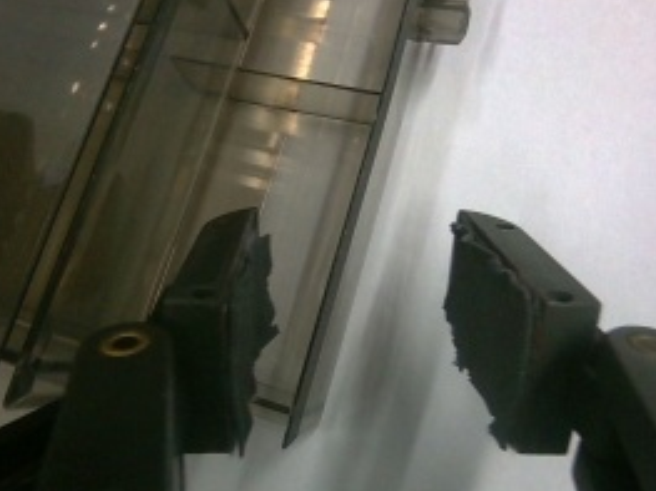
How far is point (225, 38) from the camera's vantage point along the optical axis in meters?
0.107

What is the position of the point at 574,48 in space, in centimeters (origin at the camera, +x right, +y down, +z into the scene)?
(6.3, -5.0, 13.9)

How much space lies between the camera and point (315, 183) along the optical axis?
141 mm

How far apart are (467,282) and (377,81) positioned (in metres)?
0.074

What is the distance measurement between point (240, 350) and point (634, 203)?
0.331 feet

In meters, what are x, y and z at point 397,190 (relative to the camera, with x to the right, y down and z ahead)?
(0.017, -0.014, 0.137)

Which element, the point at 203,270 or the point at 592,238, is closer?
the point at 203,270

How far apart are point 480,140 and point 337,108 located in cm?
3.8

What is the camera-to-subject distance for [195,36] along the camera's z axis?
96mm

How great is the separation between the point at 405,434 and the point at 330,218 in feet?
0.179

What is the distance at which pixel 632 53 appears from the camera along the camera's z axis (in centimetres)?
13.6

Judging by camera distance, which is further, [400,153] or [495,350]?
[400,153]

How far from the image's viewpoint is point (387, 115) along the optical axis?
0.134 m

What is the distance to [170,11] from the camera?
0.086m

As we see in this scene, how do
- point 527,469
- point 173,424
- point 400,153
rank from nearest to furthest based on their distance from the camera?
1. point 173,424
2. point 527,469
3. point 400,153

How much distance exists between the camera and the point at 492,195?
13.4 cm

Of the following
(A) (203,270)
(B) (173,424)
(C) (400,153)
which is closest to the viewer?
(B) (173,424)

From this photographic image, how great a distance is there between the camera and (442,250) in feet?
0.433

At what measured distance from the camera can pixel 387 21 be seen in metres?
0.148

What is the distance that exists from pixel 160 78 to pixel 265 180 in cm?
5.4

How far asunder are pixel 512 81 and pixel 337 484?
108mm

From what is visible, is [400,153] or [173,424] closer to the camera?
[173,424]

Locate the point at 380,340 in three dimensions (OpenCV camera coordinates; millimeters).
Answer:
(12, 22, 129)
